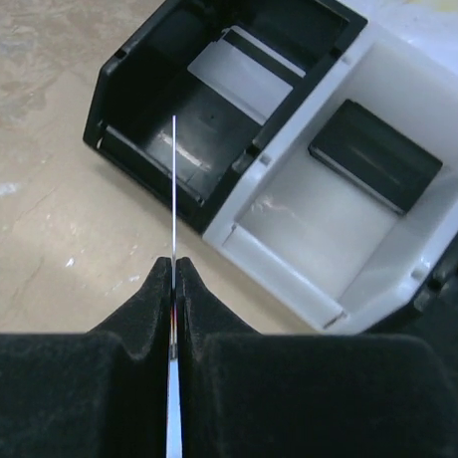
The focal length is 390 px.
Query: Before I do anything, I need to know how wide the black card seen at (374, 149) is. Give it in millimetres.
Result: I'd estimate 56 mm.
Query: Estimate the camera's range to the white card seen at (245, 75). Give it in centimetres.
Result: Estimated at 33.4 cm.
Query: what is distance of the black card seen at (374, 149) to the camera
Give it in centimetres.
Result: Somewhere near 30.8 cm.
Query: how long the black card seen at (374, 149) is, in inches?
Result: It's 3.6 in long.
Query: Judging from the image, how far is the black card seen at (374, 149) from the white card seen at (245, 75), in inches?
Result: About 4.8 in, straight-line.
